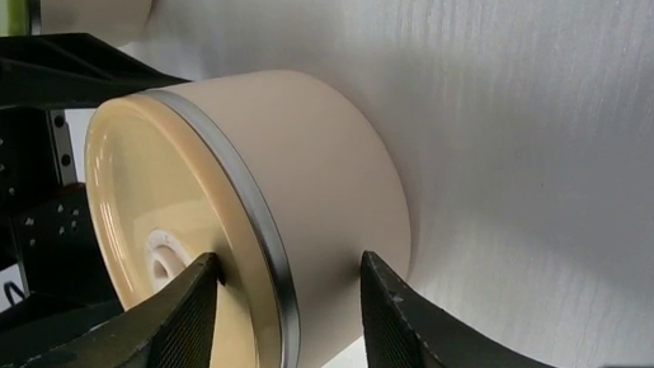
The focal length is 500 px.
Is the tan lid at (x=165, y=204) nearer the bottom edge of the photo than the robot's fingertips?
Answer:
no
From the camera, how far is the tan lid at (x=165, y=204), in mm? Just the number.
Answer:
156
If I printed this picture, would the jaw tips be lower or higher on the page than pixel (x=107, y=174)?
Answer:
lower
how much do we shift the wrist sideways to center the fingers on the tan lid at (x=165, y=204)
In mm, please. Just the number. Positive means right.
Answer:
-39
